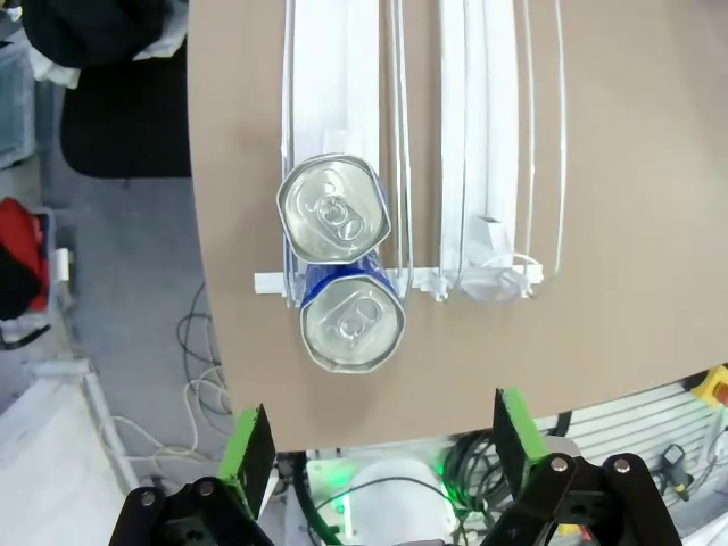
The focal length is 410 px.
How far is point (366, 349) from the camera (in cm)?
20.4
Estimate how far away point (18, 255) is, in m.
0.898
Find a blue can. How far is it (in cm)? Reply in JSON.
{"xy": [353, 312], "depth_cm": 19.8}
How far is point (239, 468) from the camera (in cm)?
11.6
